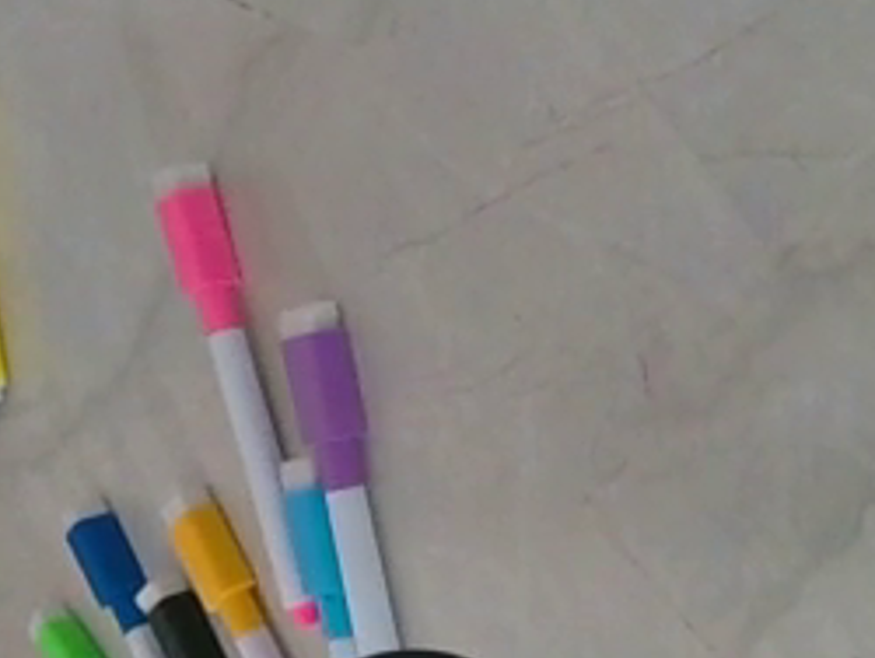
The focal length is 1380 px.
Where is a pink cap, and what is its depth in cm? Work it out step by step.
Pixel: (194, 215)
Opposite edges: (178, 169), (225, 327)
Size in pixels = sqrt((225 - 178)^2 + (327 - 169)^2) = 165 px
Real size ≈ 3.9 cm
Depth = focal length * real size / size in pixels = 1380 * 3.9 / 165 = 32.6 cm
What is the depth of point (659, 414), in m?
0.24
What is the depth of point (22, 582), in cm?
44.6
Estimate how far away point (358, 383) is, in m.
0.30
